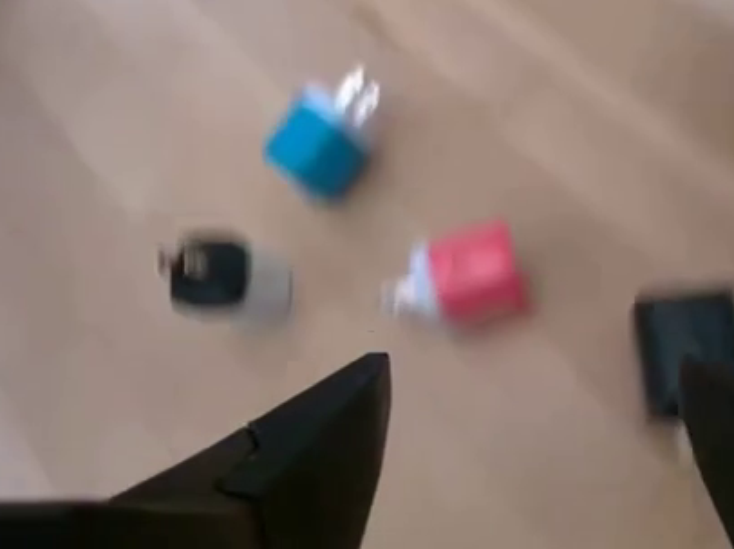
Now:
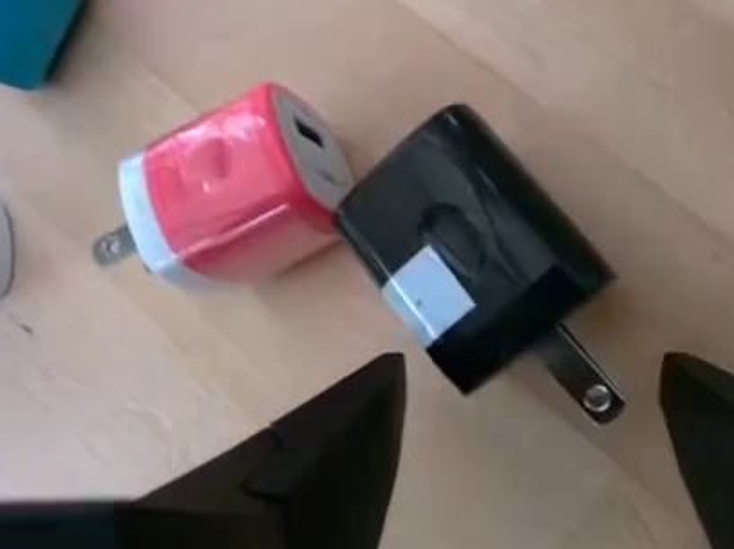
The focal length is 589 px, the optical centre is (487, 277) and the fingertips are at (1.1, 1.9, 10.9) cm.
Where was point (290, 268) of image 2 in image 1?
[484, 322]
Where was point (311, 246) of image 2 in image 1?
[500, 313]
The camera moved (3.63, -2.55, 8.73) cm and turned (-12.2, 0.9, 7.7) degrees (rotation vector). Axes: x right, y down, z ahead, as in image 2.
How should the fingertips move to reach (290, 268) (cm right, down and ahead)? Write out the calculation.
Match in image 1: (484, 322)
Lens distortion: small
Corrected for the turn = (484, 322) rotated by (12.2, -0.9, -7.7) degrees = (472, 197)
Shift in x = 472 - 290 = 182 px
Pixels from centre = 472 - 487 = -15 px
Depth = (focal length * move right - pixels from centre * move ahead) / shift = (589 * 3.63 - (-15) * 8.73) / 182 = (2138.07 - (-130.95)) / 182 = 2269.02 / 182 = 12.5 cm
Right of the camera = (x - centre x) * depth / focal length = (290 - 487) * 12.5 / 589 = -4.2 cm
Down from the camera = (y - centre y) * depth / focal length = (268 - 277) * 12.5 / 589 = -0.2 cm
Offset = (right, down, depth) - fingertips = (-4.2, -0.2, 12.5) - (1.1, 1.9, 10.9) = (-5.3, -2.1, 1.6) cm
Would the fingertips close on that exact spot? no
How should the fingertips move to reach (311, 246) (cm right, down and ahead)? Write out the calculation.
Match in image 1: (500, 313)
Lens distortion: small
Corrected for the turn = (500, 313) rotated by (12.2, -0.9, -7.7) degrees = (487, 186)
Shift in x = 487 - 311 = 176 px
Pixels from centre = 487 - 487 = 0 px
Depth = (focal length * move right - pixels from centre * move ahead) / shift = (589 * 3.63 - 0 * 8.73) / 176 = (2138.07 - 0) / 176 = 2138.07 / 176 = 12.1 cm
Right of the camera = (x - centre x) * depth / focal length = (311 - 487) * 12.1 / 589 = -3.6 cm
Down from the camera = (y - centre y) * depth / focal length = (246 - 277) * 12.1 / 589 = -0.6 cm
Offset = (right, down, depth) - fingertips = (-3.6, -0.6, 12.1) - (1.1, 1.9, 10.9) = (-4.7, -2.5, 1.2) cm
Would the fingertips close on that exact spot? no
